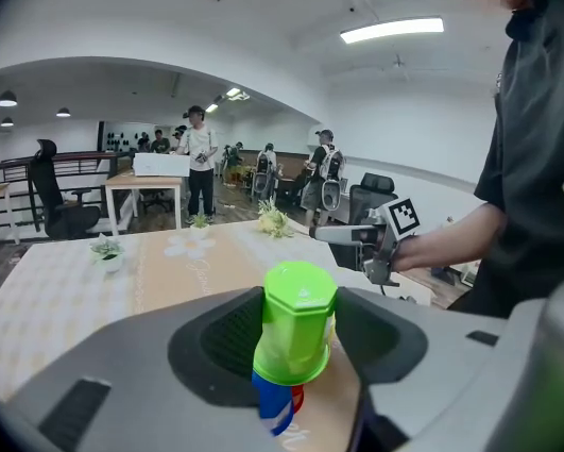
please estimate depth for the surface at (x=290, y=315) about 0.08 meters
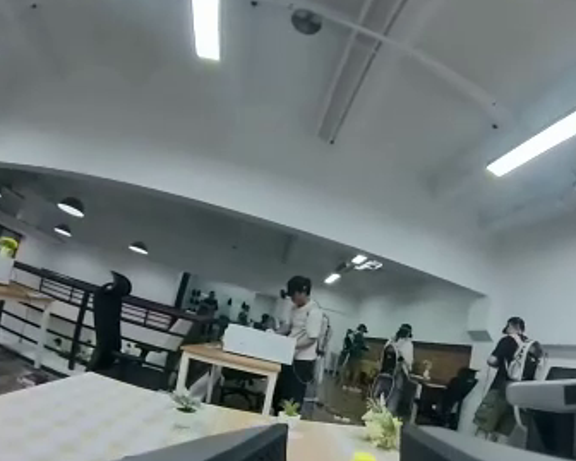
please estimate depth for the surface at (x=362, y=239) about 2.92 meters
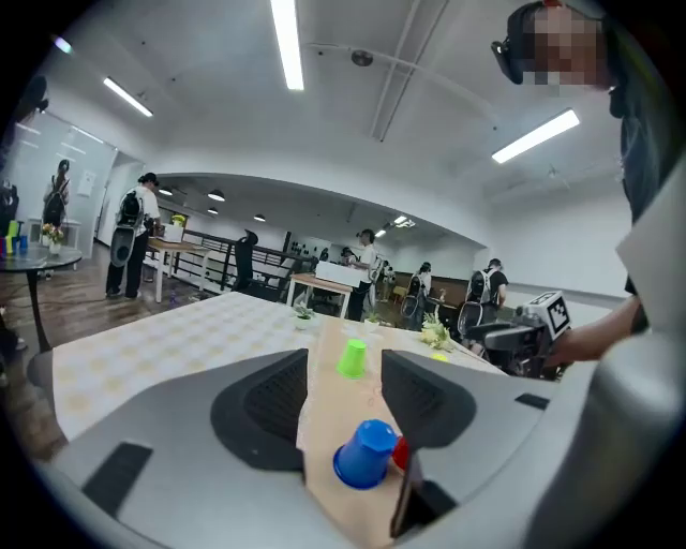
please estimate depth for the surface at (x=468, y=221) about 2.66 meters
